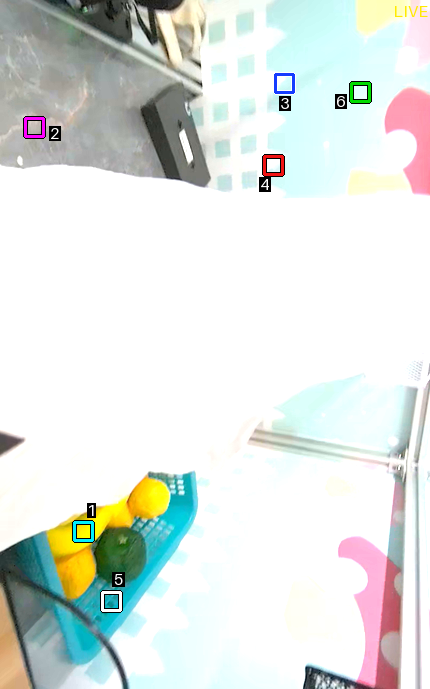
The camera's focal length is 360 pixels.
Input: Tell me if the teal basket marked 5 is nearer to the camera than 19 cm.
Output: nope
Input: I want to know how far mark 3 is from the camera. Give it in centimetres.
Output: 66.1 cm
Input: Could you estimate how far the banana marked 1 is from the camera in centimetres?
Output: 42.5 cm
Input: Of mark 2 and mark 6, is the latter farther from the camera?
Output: yep
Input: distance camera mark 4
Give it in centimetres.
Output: 70.6 cm
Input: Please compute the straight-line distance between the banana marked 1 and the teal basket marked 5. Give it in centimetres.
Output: 10.7 cm
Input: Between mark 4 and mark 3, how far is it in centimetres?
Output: 12.5 cm
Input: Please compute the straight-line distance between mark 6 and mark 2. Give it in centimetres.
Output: 49.0 cm
